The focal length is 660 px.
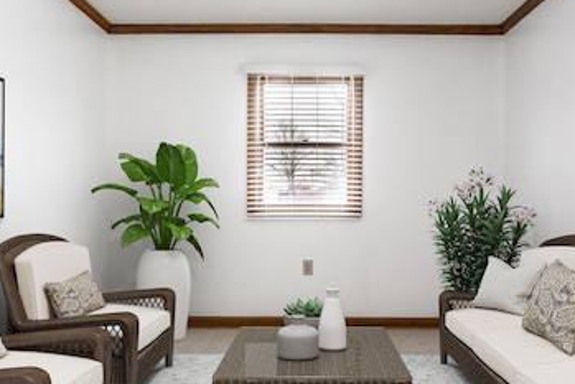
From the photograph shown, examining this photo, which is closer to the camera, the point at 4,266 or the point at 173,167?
the point at 4,266

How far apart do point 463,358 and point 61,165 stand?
3.31 metres

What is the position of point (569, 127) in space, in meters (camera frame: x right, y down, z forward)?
(2.00, -0.45, 4.59)

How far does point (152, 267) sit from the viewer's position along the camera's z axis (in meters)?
5.53

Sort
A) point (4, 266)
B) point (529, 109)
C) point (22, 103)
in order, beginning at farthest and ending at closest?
point (529, 109) > point (22, 103) > point (4, 266)

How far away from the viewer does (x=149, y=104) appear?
6276mm

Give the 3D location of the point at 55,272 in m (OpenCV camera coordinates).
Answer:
(-1.41, 0.49, 4.03)

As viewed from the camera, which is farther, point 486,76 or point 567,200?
point 486,76

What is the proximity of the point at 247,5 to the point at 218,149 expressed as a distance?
137 cm

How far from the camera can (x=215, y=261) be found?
6.18 metres

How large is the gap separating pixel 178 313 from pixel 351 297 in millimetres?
1632

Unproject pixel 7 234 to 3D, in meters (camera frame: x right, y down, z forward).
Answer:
(-1.78, 0.28, 4.25)

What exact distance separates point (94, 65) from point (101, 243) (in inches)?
62.7

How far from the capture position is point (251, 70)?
6161 millimetres

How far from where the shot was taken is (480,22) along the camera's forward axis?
236 inches

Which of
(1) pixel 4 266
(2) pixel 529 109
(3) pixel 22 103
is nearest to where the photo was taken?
(1) pixel 4 266

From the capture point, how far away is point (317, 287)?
613cm

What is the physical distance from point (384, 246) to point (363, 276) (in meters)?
0.34

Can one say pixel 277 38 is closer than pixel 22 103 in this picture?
No

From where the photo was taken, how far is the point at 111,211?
6219 millimetres

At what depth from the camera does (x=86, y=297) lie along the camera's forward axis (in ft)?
13.4

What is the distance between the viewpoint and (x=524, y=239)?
5.49 m

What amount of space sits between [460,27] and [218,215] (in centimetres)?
285
